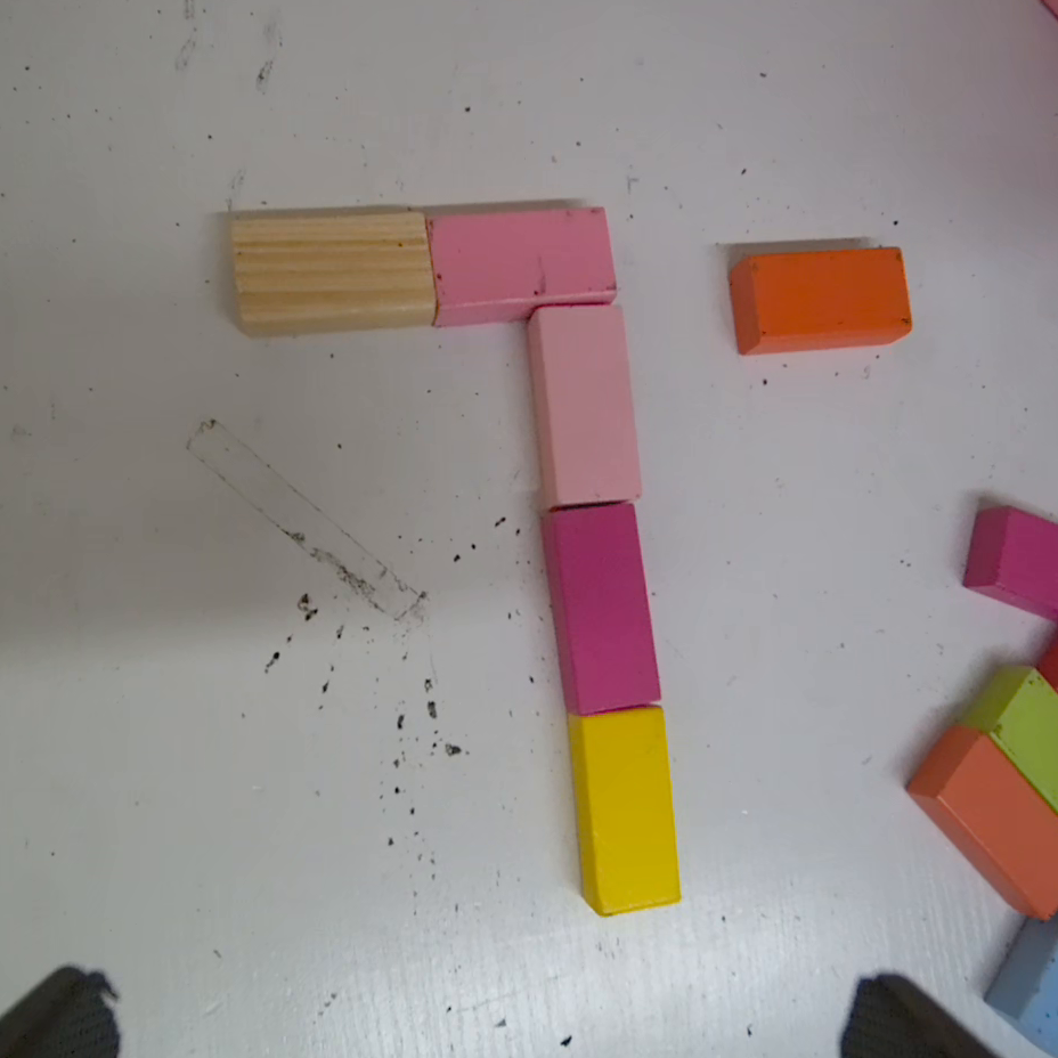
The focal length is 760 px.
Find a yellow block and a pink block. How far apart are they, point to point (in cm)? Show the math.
Yellow block: pixel (620, 743), depth ≈ 24.0 cm
Pink block: pixel (514, 259), depth ≈ 24.5 cm
Difference in the image plane ≈ 14.8 cm
Depth difference = 24.5 - 24.0 = 0.5 cm
Distance = √(difference in the image plane² + depth difference²) = √(14.8² + 0.5²) = 14.8 cm
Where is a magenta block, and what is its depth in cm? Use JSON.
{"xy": [1047, 568], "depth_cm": 27.2}
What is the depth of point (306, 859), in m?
0.233
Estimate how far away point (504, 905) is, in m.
0.243
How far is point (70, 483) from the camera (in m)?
0.228
